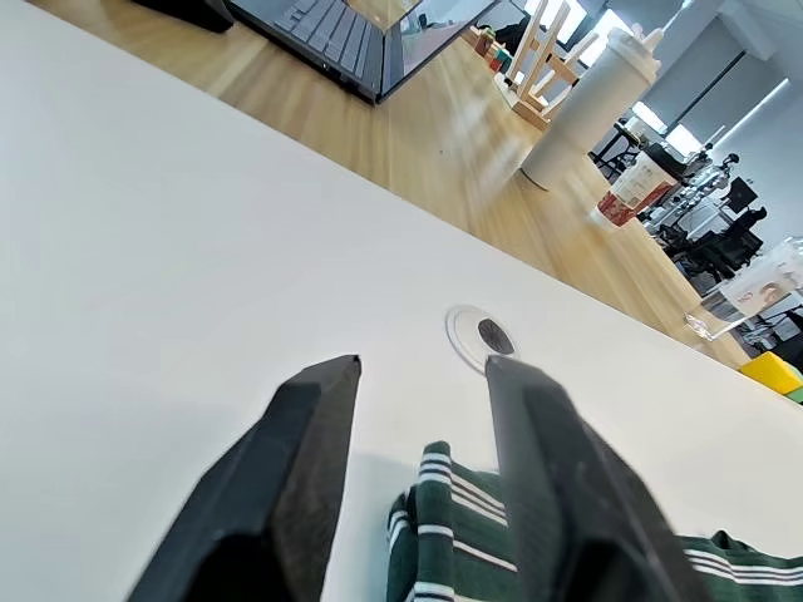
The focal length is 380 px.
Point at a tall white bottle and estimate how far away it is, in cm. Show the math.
Location: (584, 94)
Edge pixels: (571, 89), (617, 120)
Span in pixels = √((617 − 571)² + (120 − 89)²) = 55 px
True span ≈ 7.6 cm
Distance = focal length × true span / span in pixels = 380 × 7.6 / 55 = 52.5 cm
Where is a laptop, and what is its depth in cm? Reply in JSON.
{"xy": [340, 30], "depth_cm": 48.4}
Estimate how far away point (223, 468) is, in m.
0.06
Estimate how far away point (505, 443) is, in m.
0.08
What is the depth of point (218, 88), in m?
0.28
